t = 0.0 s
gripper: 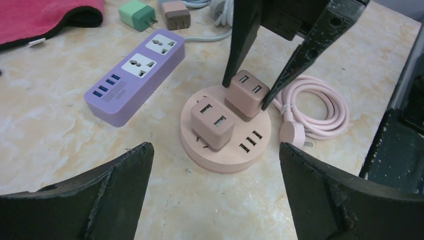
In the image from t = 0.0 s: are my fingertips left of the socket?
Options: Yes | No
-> No
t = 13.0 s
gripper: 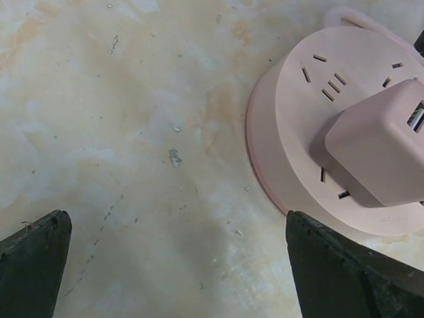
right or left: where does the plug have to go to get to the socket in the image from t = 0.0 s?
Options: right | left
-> left
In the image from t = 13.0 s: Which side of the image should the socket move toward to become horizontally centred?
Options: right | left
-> left
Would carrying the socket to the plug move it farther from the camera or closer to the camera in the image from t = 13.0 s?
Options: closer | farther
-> closer
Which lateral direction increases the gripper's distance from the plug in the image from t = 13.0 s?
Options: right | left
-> left
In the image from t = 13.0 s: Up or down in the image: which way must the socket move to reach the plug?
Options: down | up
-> down
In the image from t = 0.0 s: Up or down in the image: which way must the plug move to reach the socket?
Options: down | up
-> up
